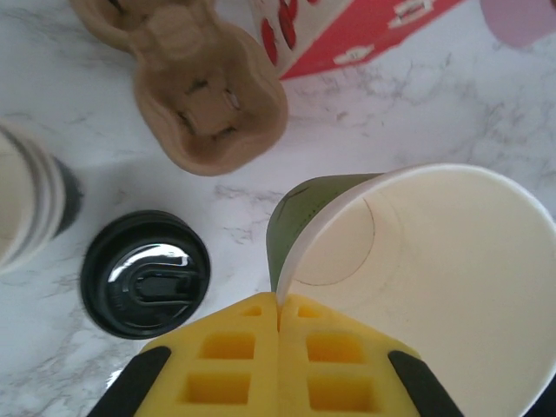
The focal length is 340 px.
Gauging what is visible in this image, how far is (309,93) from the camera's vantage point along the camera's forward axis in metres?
0.336

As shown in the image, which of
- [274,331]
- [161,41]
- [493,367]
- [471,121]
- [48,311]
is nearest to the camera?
[274,331]

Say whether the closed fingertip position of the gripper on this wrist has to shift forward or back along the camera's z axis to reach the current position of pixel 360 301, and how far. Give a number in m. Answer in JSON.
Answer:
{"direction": "forward", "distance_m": 0.060}

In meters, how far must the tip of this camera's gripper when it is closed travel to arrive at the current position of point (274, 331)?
0.025

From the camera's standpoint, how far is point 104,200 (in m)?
0.288

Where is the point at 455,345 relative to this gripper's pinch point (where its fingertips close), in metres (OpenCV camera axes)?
(0.064, 0.020, 0.027)

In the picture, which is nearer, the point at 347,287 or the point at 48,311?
the point at 347,287

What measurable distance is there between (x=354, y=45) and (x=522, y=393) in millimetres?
242

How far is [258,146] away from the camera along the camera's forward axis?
0.872 ft

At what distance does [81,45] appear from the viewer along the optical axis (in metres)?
0.279

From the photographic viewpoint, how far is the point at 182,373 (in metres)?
0.057

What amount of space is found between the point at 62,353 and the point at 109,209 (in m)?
0.126

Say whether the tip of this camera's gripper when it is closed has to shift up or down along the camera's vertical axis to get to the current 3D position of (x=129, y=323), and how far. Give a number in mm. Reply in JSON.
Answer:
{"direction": "down", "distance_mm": 48}

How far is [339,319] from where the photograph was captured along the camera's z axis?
0.076 m

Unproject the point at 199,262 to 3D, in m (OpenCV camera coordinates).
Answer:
(-0.055, 0.040, 0.242)

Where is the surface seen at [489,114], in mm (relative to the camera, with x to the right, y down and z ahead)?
(253, -110, 401)

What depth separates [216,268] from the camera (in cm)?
31.6

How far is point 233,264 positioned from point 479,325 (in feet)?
0.758

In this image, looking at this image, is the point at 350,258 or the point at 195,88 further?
the point at 195,88

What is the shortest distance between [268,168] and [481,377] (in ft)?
0.810

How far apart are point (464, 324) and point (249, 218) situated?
223mm

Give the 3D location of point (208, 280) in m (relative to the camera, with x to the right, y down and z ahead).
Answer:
(-0.051, 0.055, 0.256)

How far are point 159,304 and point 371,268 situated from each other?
146mm

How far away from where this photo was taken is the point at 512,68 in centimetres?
40.9

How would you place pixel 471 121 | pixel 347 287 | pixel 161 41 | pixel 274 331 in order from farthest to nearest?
pixel 471 121
pixel 161 41
pixel 347 287
pixel 274 331

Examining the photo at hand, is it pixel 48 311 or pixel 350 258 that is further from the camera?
pixel 48 311

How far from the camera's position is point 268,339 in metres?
0.068
